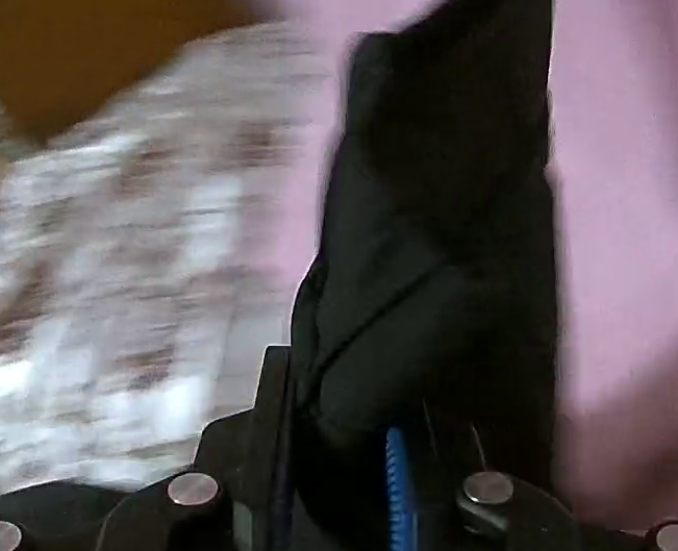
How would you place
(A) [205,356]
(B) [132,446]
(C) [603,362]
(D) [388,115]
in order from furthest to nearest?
(A) [205,356], (B) [132,446], (C) [603,362], (D) [388,115]

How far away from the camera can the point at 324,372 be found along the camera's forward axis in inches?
3.91

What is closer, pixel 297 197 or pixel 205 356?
pixel 205 356

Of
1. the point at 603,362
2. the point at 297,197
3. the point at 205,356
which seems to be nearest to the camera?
the point at 603,362

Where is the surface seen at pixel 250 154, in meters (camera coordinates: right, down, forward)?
(-0.120, -0.162, 0.851)

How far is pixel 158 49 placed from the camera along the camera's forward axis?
4.723ft

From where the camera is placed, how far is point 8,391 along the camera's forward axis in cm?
63.1

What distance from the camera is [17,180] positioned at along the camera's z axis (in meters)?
1.301

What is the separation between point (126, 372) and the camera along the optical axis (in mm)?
579

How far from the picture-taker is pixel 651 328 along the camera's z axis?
0.342 metres

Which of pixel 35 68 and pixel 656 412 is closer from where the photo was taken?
pixel 656 412

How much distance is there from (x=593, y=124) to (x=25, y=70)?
1.357 metres

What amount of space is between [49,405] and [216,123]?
55.9 centimetres

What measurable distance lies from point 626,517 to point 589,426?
0.206 ft

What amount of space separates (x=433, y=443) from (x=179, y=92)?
1296mm

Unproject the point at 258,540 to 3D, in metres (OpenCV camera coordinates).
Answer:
(-0.010, 0.033, 0.074)

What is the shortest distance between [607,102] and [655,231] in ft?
0.326

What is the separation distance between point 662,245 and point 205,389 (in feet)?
1.204

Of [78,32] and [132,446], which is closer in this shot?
[132,446]

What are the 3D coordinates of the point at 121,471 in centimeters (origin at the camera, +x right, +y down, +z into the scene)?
(-17.3, 16.1, 48.0)

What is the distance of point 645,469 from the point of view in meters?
0.291

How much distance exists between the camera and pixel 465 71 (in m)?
0.098

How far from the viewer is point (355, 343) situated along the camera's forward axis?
96 millimetres
